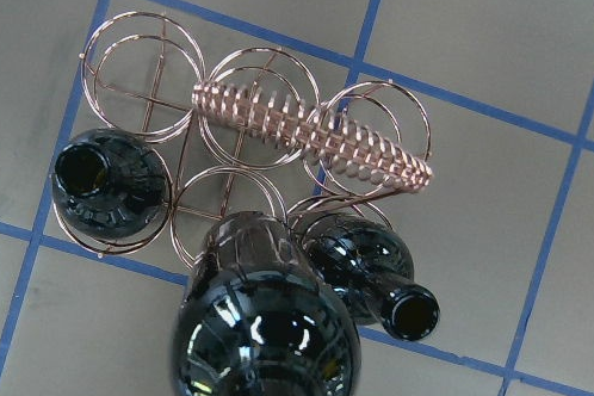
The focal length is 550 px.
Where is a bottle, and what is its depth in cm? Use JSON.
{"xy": [109, 179], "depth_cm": 25.1}
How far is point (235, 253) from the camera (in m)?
0.239
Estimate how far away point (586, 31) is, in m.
0.528
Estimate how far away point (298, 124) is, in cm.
18.8
